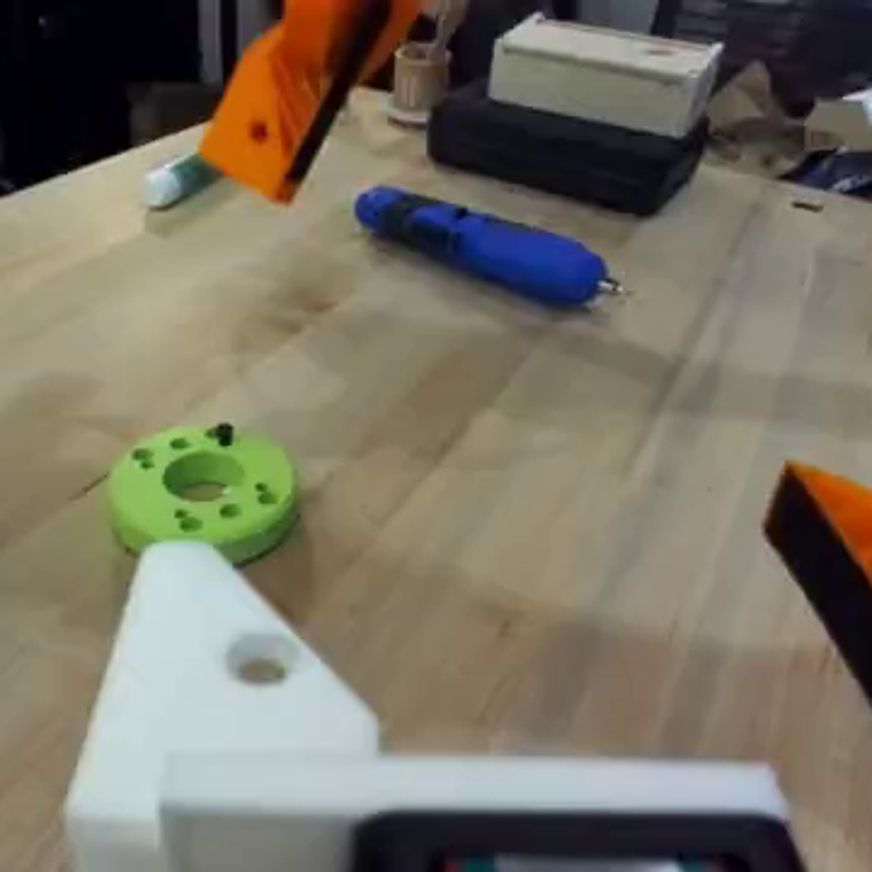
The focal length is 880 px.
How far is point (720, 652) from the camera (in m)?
0.38
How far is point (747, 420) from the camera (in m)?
0.53
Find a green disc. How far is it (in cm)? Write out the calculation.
Position in the image: (202, 483)
Edge pixels: (110, 494), (296, 494)
Size in pixels = 296 − 110 = 186 px
Actual size ≈ 8.5 cm
Distance = focal length × actual size / size in pixels = 880 × 8.5 / 186 = 40.2 cm
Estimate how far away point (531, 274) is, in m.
0.61
